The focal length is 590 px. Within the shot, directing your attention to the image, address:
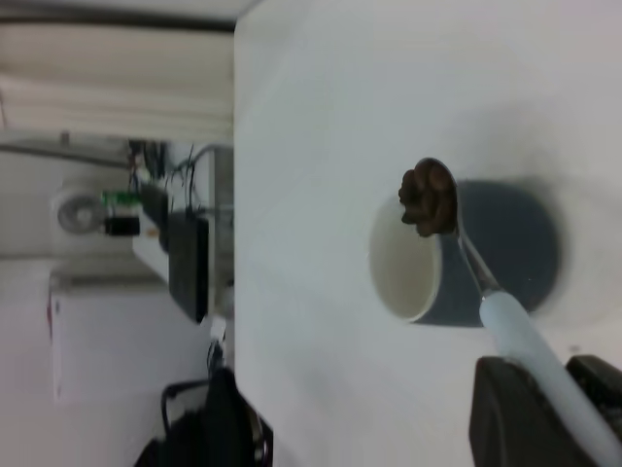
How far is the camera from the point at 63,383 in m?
2.891

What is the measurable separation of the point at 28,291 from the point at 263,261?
247.1 centimetres

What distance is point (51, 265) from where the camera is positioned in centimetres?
290.1

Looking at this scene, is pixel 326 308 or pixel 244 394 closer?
pixel 326 308

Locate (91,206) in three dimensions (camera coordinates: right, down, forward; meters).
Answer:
(-0.995, -0.150, 2.766)

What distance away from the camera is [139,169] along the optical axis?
86.78 inches

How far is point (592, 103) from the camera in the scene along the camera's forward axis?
32.0 cm

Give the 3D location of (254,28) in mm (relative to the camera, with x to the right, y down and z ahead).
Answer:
(-70, -285, 804)

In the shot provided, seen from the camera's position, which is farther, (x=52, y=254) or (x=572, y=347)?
(x=52, y=254)

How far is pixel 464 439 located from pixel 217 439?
7.409 ft

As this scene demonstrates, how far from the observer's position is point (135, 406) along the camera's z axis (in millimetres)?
3223

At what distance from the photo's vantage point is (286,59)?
0.708 metres

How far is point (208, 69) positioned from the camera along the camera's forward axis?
34.71 inches

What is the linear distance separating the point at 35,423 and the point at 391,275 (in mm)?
3203

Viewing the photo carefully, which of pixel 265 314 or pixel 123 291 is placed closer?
pixel 265 314

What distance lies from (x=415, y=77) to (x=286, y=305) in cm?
36.2

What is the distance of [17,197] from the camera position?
2.751m

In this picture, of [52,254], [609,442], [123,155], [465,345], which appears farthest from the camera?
[52,254]

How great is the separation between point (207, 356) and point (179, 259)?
167.6 centimetres

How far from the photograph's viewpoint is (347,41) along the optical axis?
1.860ft

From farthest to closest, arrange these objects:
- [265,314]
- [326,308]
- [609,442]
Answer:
[265,314] → [326,308] → [609,442]

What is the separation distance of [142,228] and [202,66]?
1.418 m

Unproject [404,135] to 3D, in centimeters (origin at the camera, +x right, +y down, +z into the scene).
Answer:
(8.1, -8.5, 48.4)
